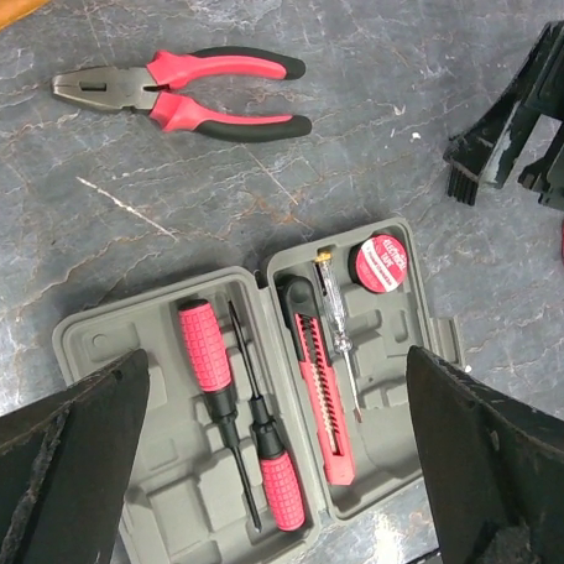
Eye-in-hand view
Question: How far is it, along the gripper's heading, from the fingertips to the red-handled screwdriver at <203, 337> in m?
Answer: 0.090 metres

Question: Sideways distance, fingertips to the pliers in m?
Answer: Left: 0.096 metres

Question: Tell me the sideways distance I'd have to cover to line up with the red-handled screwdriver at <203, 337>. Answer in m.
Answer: Left: 0.046 metres

